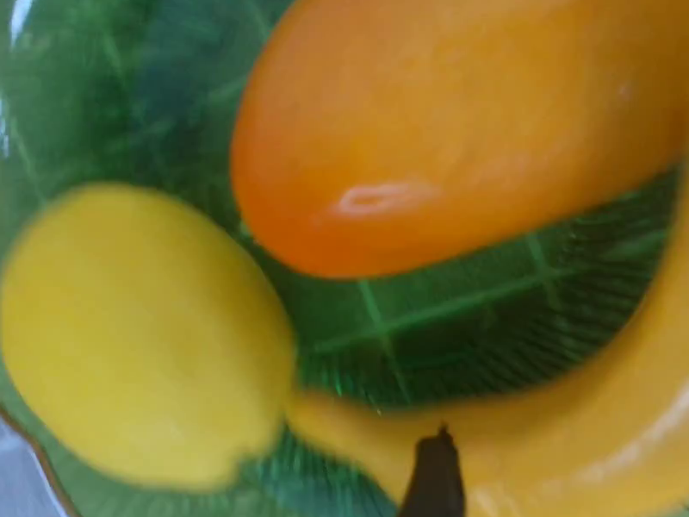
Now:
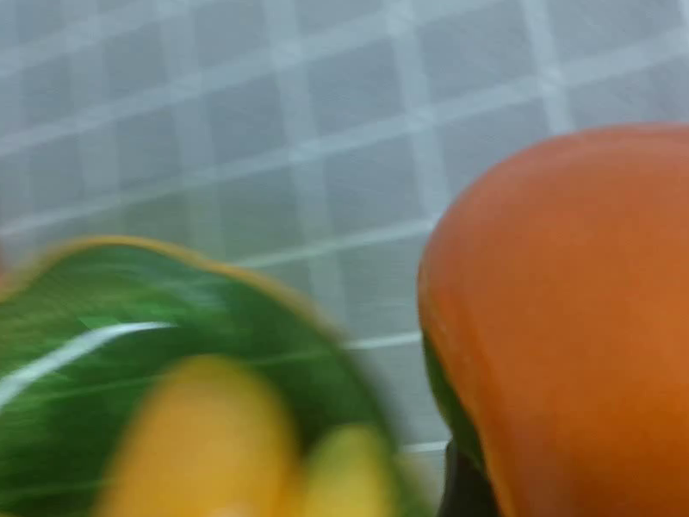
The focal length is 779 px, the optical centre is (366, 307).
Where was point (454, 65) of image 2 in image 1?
out of view
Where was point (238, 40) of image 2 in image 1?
out of view
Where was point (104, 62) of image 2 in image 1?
out of view
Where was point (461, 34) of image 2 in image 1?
out of view
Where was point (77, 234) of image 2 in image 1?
out of view
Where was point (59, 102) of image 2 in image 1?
out of view
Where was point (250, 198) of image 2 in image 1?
out of view
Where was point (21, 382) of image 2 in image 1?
out of view
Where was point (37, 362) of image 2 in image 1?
out of view
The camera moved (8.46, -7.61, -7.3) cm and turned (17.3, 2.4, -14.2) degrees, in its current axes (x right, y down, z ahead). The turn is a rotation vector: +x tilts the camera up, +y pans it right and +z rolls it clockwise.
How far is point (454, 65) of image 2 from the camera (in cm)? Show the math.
In image 1: out of view, so can't triangulate
Estimated depth: about 27.1 cm
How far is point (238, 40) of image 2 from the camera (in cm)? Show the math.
In image 1: out of view, so can't triangulate
Estimated depth: about 30.5 cm
